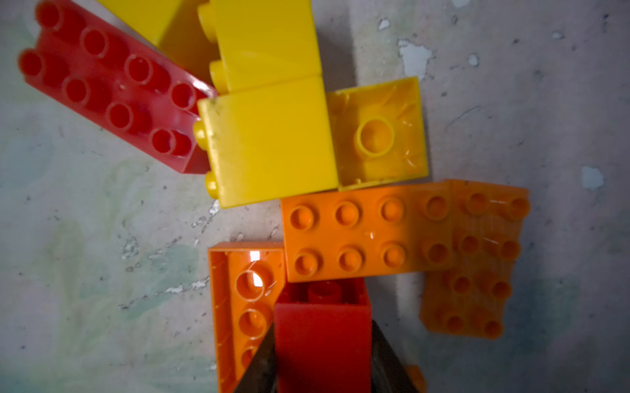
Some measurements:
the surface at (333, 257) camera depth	7.8 cm
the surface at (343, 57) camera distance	9.5 cm
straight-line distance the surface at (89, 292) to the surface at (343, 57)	15.6 cm
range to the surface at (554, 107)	9.7 cm
